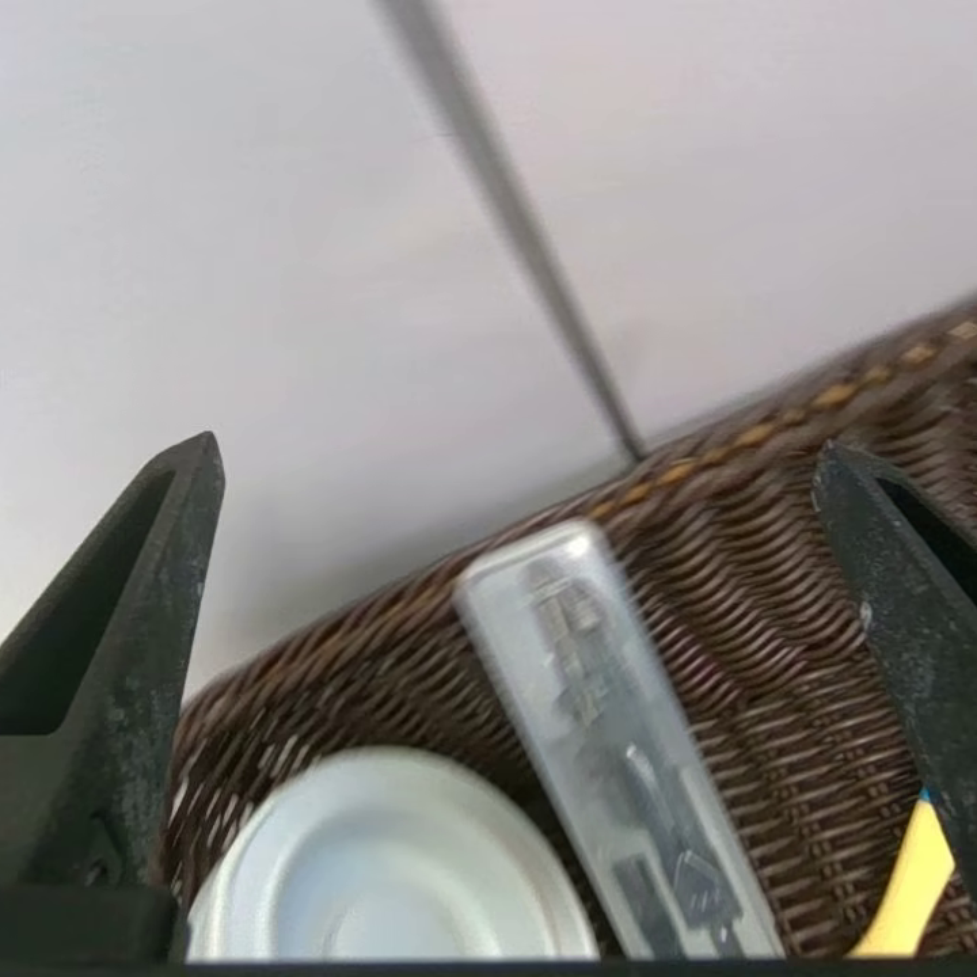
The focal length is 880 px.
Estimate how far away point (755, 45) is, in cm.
14.1
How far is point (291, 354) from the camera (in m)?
0.18
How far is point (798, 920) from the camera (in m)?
0.24
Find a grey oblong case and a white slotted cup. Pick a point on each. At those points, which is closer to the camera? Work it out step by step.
Grey oblong case: pixel (616, 745), depth ≈ 21.2 cm
White slotted cup: pixel (383, 870), depth ≈ 23.9 cm
Depths: 21.2 < 23.9
Answer: grey oblong case
